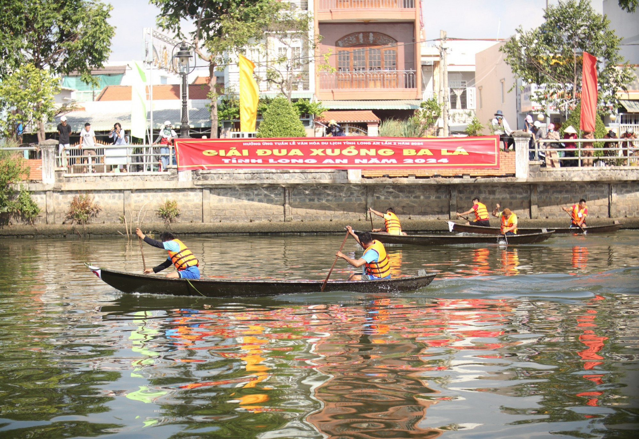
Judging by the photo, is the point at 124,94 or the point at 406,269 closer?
the point at 406,269

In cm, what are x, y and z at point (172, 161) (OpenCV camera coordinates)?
(-540, -213, 2378)

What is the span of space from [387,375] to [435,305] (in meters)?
4.26

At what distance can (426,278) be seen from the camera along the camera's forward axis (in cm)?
1218

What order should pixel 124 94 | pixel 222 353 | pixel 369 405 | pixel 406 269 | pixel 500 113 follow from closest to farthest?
pixel 369 405
pixel 222 353
pixel 406 269
pixel 500 113
pixel 124 94

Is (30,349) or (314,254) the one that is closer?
(30,349)

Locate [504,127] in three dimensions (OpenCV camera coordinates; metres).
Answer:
(6.82, -3.37, 23.83)

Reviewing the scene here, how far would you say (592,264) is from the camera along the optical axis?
15.4 metres

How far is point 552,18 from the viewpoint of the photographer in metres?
29.2

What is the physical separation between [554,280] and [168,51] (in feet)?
73.7

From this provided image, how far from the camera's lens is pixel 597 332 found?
29.1 feet

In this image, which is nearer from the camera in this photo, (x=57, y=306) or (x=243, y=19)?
(x=57, y=306)

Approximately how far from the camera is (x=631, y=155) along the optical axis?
965 inches

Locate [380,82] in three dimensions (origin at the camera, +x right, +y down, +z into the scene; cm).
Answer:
(291, -652, 3086)

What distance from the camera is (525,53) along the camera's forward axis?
98.3 feet

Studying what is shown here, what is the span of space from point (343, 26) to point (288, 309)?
22959 mm

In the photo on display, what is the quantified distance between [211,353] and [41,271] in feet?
30.4

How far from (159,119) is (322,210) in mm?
11820

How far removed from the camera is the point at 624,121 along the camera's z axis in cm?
3231

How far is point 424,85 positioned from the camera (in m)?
35.0

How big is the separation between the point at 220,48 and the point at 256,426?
73.5 feet

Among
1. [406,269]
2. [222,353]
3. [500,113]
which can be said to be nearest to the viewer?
[222,353]

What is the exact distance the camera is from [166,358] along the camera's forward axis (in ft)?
26.2
